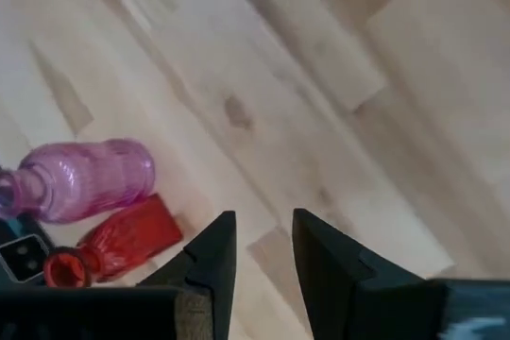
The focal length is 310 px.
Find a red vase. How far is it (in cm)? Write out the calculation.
Position in the image: (140, 231)
Opposite edges: (95, 227), (123, 274)
Size in the image = √((123 − 95)² + (274 − 227)²) = 55 px
Real size ≈ 4.3 cm
Depth = focal length × real size ÷ size in the image = 310 × 4.3 ÷ 55 = 24.2 cm
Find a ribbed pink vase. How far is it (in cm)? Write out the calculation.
Position in the image: (76, 179)
Opposite edges: (65, 144), (71, 221)
Size in the image = √((71 − 65)² + (221 − 144)²) = 77 px
Real size ≈ 5.5 cm
Depth = focal length × real size ÷ size in the image = 310 × 5.5 ÷ 77 = 22.1 cm
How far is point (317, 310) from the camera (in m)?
0.08
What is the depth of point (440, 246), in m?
0.24
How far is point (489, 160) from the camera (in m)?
0.23
